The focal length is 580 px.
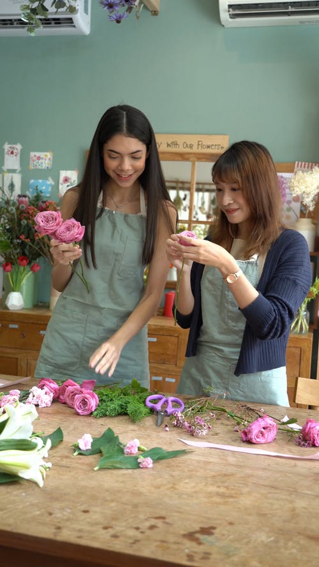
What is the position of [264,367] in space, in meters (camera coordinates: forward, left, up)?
(2.02, -0.37, -0.29)

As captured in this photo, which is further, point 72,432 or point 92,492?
point 72,432

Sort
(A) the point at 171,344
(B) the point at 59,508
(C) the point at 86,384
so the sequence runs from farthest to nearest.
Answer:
(A) the point at 171,344, (C) the point at 86,384, (B) the point at 59,508

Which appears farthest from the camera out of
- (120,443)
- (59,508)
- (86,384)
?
(86,384)

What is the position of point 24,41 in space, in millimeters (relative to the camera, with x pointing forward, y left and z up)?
(4824, 1125, 2015)

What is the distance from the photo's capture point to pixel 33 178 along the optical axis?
489 centimetres

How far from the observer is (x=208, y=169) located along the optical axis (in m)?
4.54

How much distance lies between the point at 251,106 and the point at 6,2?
6.72ft

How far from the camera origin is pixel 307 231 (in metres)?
4.21

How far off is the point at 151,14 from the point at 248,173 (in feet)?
9.95

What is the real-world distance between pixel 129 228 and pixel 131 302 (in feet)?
0.99

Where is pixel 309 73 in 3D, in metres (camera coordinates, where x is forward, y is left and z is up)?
(4.32, -1.12, 1.57)

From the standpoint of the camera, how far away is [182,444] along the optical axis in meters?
1.52

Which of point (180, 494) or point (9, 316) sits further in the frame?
point (9, 316)

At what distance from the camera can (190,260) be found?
2.08 m

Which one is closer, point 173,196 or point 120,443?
point 120,443

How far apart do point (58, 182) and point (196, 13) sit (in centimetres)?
171

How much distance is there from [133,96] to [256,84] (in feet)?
3.17

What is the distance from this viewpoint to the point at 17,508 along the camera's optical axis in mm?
1096

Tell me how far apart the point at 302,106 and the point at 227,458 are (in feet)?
11.5

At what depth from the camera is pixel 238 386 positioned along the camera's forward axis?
2.05 m

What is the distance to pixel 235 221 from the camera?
2.14 m

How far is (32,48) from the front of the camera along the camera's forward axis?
15.8 feet
